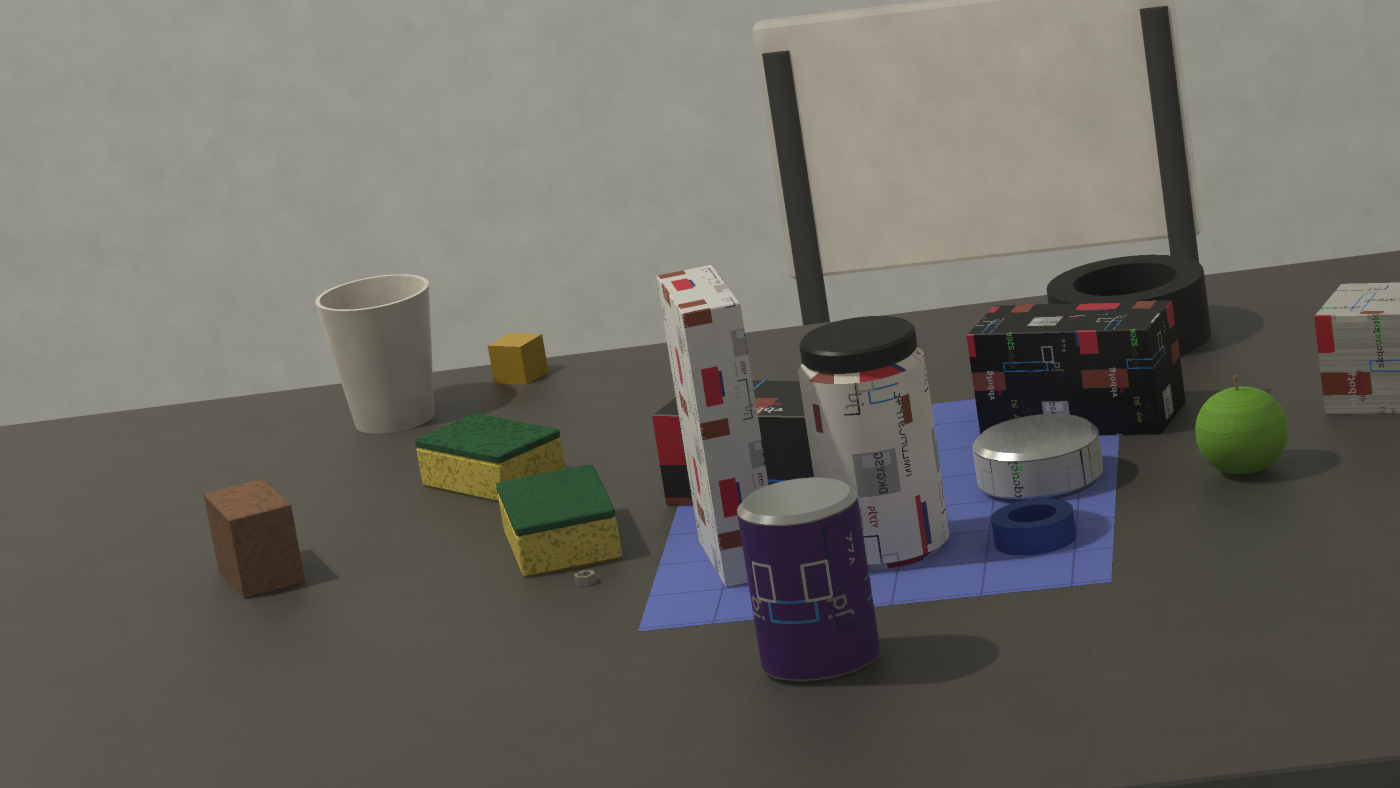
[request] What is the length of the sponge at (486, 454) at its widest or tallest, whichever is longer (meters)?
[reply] About 0.11 metres, I think.
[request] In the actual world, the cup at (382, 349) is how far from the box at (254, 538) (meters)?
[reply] My estimate is 0.32 metres.
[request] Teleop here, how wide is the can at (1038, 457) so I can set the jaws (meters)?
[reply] Around 0.08 metres, I'd say.
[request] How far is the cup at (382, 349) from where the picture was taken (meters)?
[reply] That's 3.37 metres.
